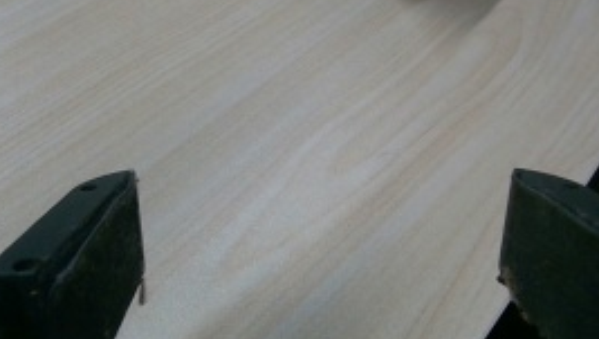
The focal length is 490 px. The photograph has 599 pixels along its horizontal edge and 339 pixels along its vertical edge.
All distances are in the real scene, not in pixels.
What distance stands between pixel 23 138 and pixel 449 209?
14.1 cm

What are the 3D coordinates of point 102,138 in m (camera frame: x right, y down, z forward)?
(-0.065, -0.010, 0.158)

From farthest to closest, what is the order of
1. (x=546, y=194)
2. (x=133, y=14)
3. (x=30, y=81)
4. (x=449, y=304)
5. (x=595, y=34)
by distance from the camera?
(x=595, y=34) → (x=133, y=14) → (x=30, y=81) → (x=449, y=304) → (x=546, y=194)

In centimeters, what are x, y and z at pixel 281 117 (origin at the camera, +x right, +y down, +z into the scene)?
(-0.6, -1.8, 17.1)

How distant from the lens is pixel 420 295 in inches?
5.59

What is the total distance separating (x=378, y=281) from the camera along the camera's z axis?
5.62 inches

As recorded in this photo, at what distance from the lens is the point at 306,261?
143 mm

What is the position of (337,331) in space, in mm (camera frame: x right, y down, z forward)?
(10, 44, 133)

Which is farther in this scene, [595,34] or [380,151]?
[595,34]

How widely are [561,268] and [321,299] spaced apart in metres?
0.07

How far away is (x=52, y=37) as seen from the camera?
0.18m

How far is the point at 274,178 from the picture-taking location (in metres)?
0.16

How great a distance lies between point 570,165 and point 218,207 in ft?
0.41

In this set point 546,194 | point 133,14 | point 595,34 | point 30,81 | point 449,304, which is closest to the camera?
point 546,194

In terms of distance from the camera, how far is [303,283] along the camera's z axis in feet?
0.46

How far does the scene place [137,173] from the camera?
153 mm

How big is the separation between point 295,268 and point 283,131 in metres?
0.05

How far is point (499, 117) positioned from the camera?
7.20 inches

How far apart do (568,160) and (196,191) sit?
131mm

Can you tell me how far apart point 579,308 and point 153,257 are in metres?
0.10

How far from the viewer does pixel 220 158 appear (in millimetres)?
159

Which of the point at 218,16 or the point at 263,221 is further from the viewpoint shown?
the point at 218,16

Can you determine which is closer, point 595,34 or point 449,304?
point 449,304
